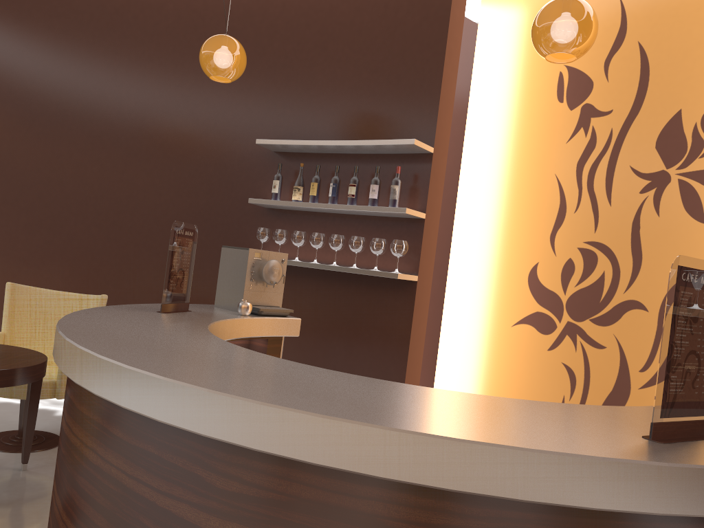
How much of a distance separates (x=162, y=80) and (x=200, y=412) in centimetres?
442

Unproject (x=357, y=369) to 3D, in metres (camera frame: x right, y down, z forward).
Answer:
(0.04, 0.74, 4.30)

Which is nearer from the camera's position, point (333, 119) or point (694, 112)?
point (694, 112)

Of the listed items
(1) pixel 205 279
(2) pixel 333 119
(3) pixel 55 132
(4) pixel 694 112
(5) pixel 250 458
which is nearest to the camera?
(5) pixel 250 458

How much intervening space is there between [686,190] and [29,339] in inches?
175

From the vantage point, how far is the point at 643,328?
3753mm

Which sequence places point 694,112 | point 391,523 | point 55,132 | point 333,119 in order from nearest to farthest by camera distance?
point 391,523
point 694,112
point 333,119
point 55,132

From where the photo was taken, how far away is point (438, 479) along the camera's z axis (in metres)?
1.14

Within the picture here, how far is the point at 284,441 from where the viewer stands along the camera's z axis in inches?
47.9

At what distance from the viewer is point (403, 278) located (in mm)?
3936

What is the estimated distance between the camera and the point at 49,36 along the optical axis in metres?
5.28

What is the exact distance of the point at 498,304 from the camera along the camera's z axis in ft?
14.8

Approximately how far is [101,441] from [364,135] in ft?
10.6

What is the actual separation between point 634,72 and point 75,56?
4.44 meters

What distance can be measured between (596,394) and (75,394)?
3234mm

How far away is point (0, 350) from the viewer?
3540mm

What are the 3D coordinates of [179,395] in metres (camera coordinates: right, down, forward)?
(-0.38, 0.29, 1.33)

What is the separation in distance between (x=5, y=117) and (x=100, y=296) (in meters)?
2.26

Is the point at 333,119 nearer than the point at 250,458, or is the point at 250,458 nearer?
the point at 250,458

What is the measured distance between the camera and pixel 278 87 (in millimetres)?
4791

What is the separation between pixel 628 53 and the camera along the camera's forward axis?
13.1 feet

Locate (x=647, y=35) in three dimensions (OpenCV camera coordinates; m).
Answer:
(1.90, -1.47, 3.91)

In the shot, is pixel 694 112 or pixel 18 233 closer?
pixel 694 112
